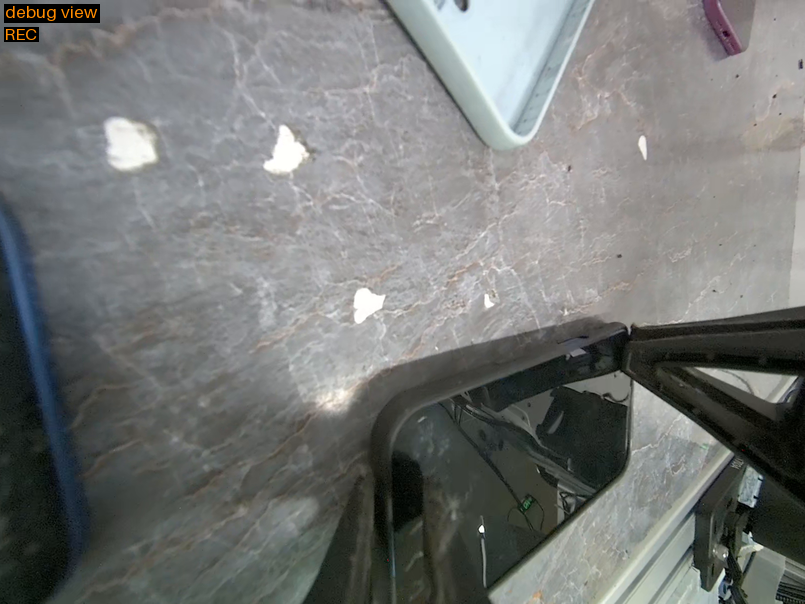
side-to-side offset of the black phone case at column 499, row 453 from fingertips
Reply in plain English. 3.5 cm right, roughly.
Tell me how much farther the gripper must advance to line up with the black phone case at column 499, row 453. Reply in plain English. Estimated 1.9 cm.
